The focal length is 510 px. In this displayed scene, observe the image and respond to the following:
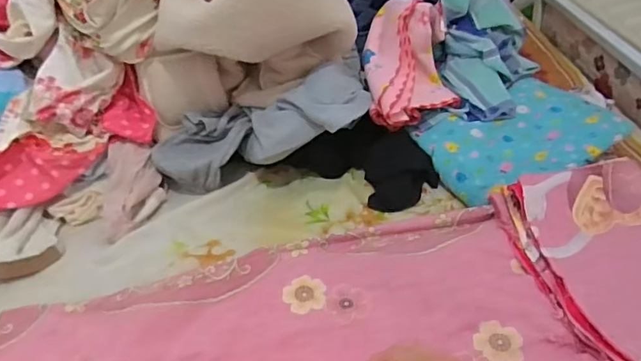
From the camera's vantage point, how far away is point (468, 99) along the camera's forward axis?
33.04 inches

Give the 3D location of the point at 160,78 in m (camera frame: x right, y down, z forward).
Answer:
(-0.261, -0.168, 0.850)

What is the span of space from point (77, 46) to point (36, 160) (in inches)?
7.44

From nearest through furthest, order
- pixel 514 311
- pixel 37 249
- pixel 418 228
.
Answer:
pixel 514 311, pixel 418 228, pixel 37 249

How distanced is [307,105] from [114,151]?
0.340m

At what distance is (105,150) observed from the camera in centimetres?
84.0

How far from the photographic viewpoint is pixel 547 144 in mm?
749

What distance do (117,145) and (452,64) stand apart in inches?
23.44

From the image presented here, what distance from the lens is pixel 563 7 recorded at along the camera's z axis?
1.100 meters

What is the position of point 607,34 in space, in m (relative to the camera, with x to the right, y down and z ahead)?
(0.575, -0.293, 0.981)

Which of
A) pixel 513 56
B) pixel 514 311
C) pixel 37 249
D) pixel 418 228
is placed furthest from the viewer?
pixel 513 56

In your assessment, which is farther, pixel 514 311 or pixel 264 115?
pixel 264 115

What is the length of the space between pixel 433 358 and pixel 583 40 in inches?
35.59

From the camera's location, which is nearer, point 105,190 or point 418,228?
point 418,228

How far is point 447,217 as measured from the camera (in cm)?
68.7

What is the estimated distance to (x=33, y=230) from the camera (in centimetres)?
78.5

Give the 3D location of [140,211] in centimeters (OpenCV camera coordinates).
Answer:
(-27.8, 4.7, 81.0)

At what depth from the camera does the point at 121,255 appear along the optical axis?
0.758m

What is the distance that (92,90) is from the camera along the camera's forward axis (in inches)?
32.48

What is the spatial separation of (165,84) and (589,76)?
0.834m

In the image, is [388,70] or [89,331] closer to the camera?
[89,331]

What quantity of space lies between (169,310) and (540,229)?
0.471 m

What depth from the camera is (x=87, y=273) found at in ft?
2.438
